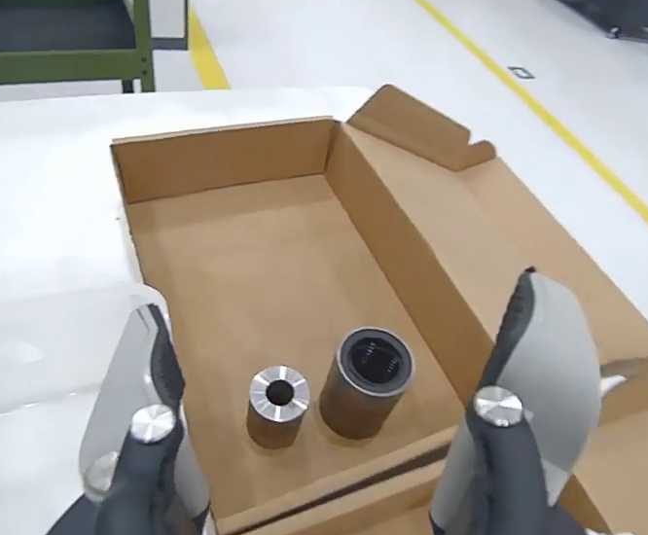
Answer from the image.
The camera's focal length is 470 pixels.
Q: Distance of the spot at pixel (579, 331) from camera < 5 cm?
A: no
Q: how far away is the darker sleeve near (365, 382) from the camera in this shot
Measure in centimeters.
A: 28.5 cm
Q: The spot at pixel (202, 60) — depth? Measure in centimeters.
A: 182.5 cm
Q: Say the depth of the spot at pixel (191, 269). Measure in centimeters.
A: 40.4 cm
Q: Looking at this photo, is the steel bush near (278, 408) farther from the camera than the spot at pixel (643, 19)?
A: no
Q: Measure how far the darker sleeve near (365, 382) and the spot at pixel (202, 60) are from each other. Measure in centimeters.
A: 183.1 cm
